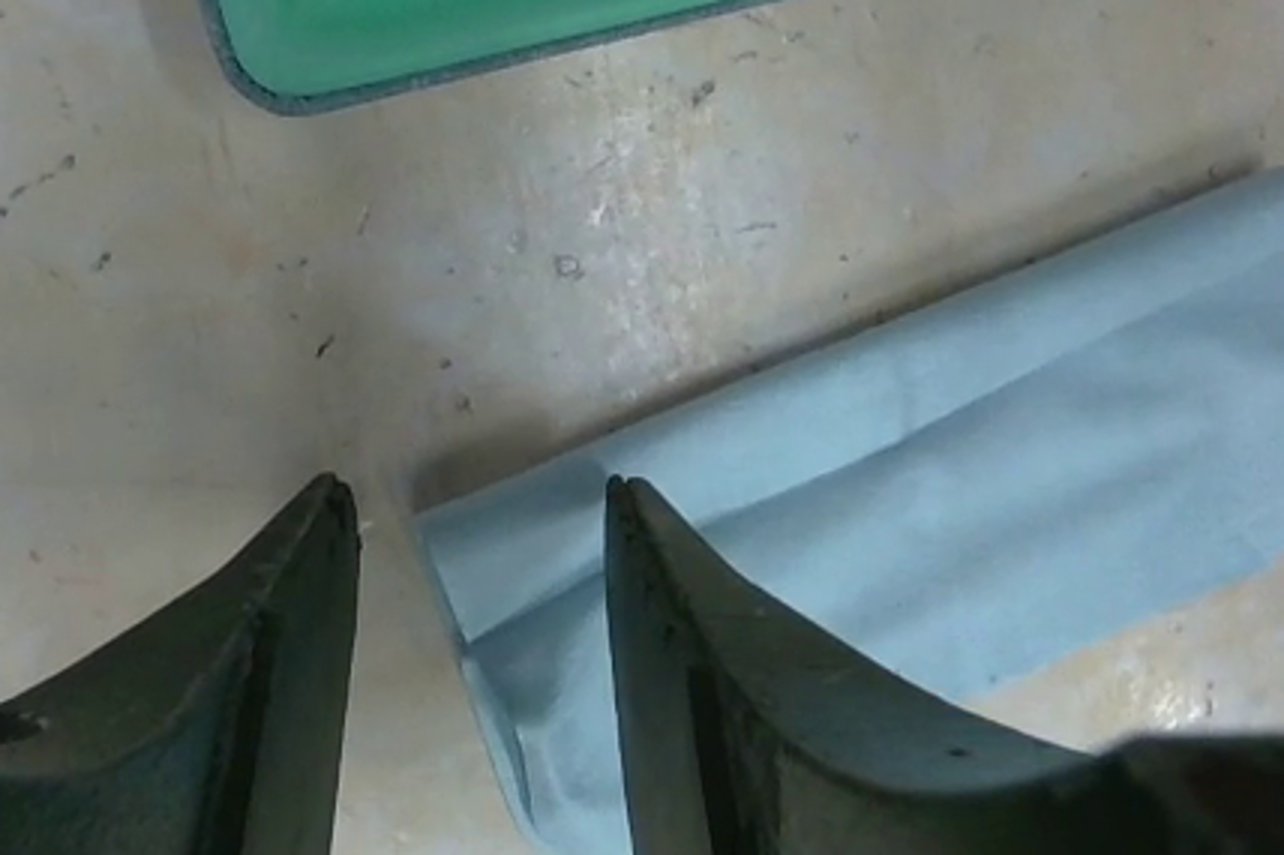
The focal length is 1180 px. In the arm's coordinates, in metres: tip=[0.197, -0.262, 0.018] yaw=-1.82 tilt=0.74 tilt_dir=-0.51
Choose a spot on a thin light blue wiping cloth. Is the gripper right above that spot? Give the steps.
Thin light blue wiping cloth: pixel (1069, 448)
Spot straight below the gripper: (476, 502)
Gap right in the picture ≈ 0.093 m
Gap up in the picture ≈ 0.001 m
Picture right, in the arm's axes = (cos(yaw), sin(yaw)) = (cos(-1.82), sin(-1.82)) = (-0.247, -0.969)
Picture up, in the arm's axes = (-sin(yaw), cos(yaw)) = (0.969, -0.247)
Move = gap right × picture right + gap up × picture up = 0.093 × (-0.247, -0.969) + 0.001 × (0.969, -0.247) = (-0.022, -0.090) m
Goal = tip + move = (0.197, -0.262) + (-0.022, -0.090) = (0.175, -0.352) m
Length of the move = √((-0.022)² + (-0.090)²) = 0.093 m
Lined up (within 0.02 m)? 0.093 ≥ 0.02, so no
